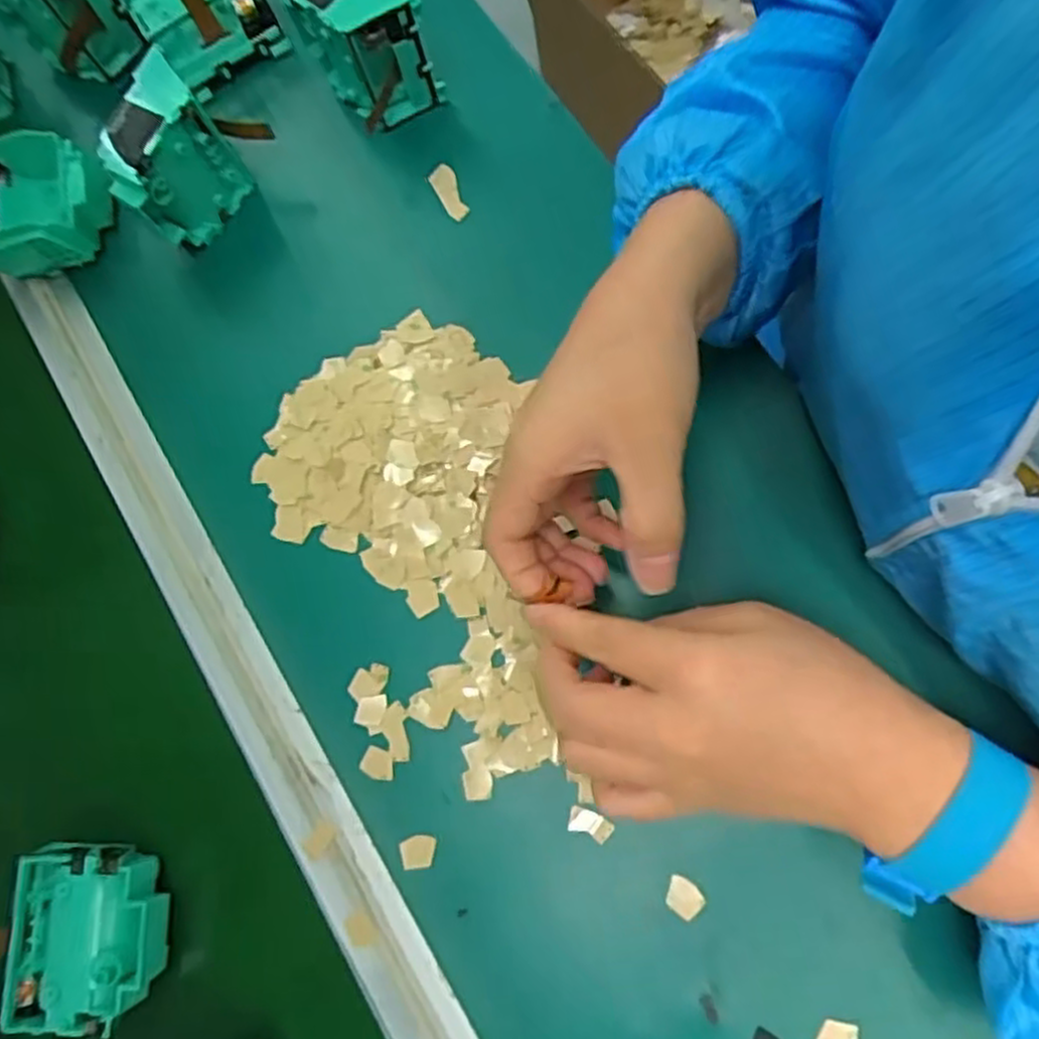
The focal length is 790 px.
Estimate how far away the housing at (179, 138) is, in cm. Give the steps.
Opposite edges: (120, 99), (222, 230)
Real span ≈ 9.0 cm
Apparent span = sqrt((222 - 120)^2 + (230 - 99)^2) = 166 px
Distance = focal length * real span / apparent span = 790 * 9.0 / 166 = 42.8 cm
